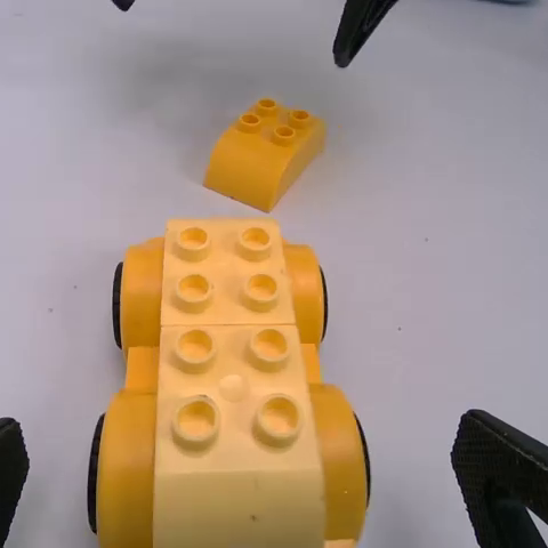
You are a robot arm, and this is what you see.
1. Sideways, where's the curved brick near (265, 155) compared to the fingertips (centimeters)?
1.1 centimeters to the right.
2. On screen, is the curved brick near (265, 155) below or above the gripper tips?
Above.
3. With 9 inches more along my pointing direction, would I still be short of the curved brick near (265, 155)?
No.
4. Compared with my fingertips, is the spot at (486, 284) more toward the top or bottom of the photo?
Top.
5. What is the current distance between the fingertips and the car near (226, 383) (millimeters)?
13 millimeters.
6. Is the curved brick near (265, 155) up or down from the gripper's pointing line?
Up.
